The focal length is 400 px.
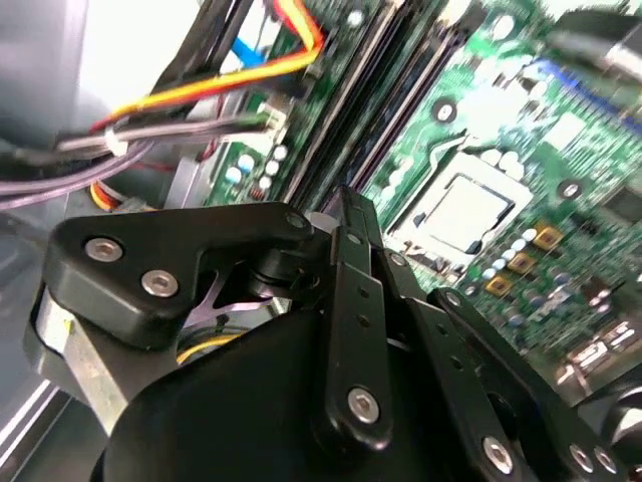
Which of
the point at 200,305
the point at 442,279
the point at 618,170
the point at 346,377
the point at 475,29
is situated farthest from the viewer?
the point at 442,279

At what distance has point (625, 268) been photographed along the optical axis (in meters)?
0.213

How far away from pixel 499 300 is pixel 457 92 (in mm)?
125

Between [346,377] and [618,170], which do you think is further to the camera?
[618,170]

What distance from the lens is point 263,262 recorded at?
0.111 m

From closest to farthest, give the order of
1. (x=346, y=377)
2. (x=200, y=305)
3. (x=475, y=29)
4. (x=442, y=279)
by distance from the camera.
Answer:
(x=346, y=377) < (x=200, y=305) < (x=475, y=29) < (x=442, y=279)

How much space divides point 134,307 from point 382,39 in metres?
0.139

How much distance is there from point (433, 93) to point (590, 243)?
118 millimetres

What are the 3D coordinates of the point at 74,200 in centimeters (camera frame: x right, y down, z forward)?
(-11.1, -1.7, 17.9)

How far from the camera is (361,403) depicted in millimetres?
65

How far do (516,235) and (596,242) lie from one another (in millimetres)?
43

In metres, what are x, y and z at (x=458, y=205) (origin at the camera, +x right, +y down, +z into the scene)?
(0.069, -0.016, 0.197)

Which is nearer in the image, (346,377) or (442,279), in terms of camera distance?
(346,377)

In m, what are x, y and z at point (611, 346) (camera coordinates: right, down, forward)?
(0.172, 0.065, 0.232)

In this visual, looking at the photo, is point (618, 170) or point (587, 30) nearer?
point (587, 30)

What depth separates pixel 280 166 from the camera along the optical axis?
0.628 feet

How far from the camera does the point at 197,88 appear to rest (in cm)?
13.2

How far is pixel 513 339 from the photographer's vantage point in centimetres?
24.8

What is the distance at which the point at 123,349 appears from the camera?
71 millimetres

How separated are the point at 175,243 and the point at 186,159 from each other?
0.137m

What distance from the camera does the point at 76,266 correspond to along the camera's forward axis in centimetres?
6.8

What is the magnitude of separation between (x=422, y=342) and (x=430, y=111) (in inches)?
4.84

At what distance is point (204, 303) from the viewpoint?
9.9 cm
